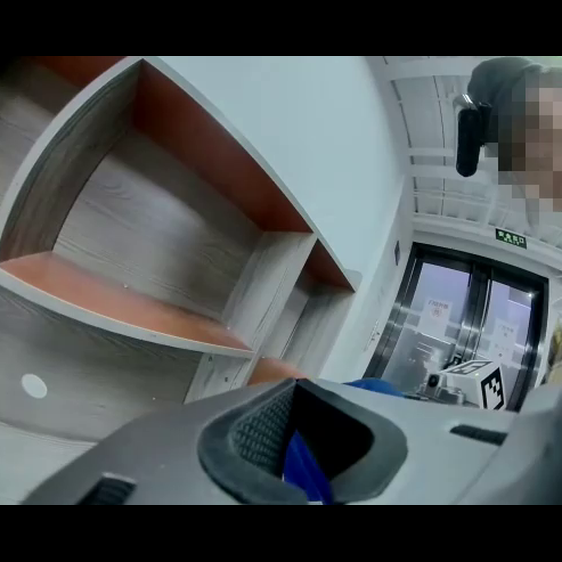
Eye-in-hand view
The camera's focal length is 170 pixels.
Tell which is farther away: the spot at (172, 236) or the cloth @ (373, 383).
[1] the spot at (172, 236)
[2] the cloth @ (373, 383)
[1]
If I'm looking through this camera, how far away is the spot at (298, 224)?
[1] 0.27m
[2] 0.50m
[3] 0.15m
[1]
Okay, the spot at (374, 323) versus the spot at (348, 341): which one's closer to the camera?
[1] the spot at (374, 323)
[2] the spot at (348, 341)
[2]
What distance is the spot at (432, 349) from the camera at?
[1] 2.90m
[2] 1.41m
[2]
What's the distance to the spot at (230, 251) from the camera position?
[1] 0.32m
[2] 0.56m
[1]
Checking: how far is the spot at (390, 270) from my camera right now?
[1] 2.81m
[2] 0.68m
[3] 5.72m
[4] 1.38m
[4]
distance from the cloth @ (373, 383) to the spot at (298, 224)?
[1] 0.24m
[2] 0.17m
[1]
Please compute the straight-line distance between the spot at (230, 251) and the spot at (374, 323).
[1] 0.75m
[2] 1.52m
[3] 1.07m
[2]
